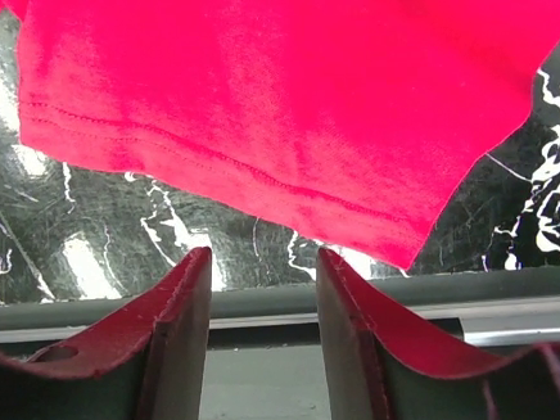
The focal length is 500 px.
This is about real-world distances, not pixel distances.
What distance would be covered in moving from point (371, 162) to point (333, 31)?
53 millimetres

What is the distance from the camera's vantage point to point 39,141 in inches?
7.18

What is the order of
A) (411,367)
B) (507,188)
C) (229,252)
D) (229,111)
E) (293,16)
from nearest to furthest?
(411,367), (293,16), (229,111), (507,188), (229,252)

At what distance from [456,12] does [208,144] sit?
0.10m

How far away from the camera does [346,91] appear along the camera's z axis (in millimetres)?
176

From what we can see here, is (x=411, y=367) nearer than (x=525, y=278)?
Yes

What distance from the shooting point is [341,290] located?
0.356 feet

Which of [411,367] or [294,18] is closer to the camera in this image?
[411,367]

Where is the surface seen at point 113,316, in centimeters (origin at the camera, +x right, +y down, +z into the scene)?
(-3.2, 2.0, 9.5)

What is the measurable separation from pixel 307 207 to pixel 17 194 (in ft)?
0.41

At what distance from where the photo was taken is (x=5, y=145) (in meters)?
0.20

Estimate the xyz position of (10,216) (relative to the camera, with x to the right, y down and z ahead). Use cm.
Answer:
(-12.0, 0.3, 22.1)

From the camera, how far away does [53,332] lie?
0.917 feet

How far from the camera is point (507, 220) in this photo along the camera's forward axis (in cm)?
21.2

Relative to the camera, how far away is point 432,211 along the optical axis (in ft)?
0.68

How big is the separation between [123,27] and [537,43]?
13.6 cm

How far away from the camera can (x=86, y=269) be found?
0.24 m

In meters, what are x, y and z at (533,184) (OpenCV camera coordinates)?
(0.101, -0.010, 0.201)

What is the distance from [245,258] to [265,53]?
0.323 feet

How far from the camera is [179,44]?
0.546ft

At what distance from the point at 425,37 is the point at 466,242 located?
0.317ft

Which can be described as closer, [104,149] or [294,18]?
[294,18]

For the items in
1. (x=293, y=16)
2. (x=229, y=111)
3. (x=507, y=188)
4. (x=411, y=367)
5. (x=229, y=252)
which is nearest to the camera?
(x=411, y=367)
